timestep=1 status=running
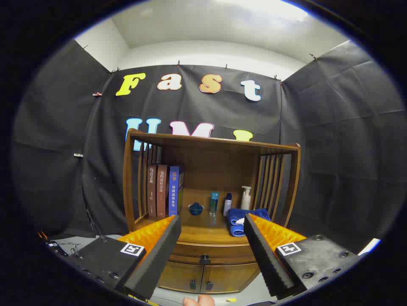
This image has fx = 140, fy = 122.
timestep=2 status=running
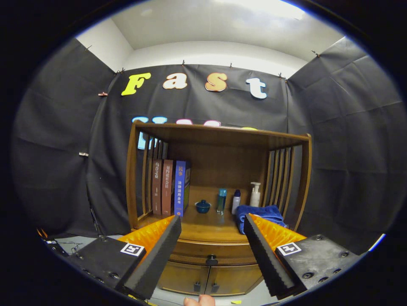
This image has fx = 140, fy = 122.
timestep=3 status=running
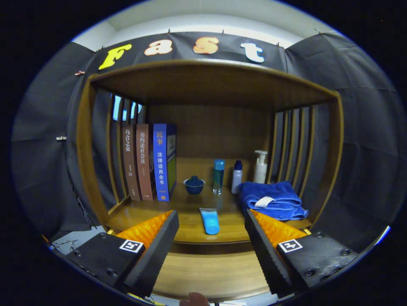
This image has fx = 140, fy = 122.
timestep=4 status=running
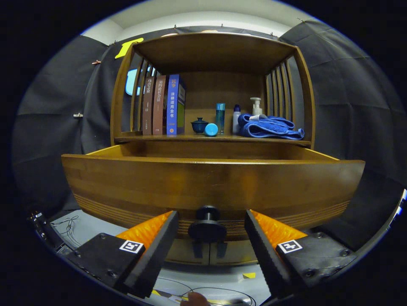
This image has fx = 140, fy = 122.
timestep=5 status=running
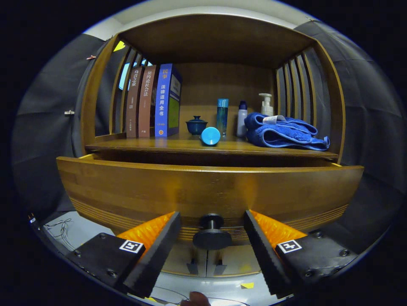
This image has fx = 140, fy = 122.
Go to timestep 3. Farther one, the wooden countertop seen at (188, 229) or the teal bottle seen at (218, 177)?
the teal bottle
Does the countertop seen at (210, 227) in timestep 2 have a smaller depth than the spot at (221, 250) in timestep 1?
no
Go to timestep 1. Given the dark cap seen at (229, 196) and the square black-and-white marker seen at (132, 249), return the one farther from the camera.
the dark cap
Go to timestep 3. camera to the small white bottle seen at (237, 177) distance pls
around 46.2 cm
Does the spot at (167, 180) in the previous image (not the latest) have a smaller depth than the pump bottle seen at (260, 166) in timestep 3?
yes
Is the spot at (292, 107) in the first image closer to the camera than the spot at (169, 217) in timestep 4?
no
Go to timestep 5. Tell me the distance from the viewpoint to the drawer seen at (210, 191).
around 13.8 cm
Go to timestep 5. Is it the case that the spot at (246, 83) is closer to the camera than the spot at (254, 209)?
no
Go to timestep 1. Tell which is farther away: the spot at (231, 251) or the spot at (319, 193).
the spot at (319, 193)
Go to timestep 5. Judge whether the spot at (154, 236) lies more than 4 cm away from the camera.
yes
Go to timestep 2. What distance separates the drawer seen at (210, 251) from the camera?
around 32.6 cm
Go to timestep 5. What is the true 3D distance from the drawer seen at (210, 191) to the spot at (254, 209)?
around 6.0 cm
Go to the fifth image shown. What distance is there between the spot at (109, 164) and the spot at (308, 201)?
around 26.4 cm
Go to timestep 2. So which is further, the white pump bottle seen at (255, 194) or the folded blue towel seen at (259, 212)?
the white pump bottle
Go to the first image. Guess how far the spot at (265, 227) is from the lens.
around 9.9 cm
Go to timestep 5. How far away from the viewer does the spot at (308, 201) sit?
around 13.6 cm
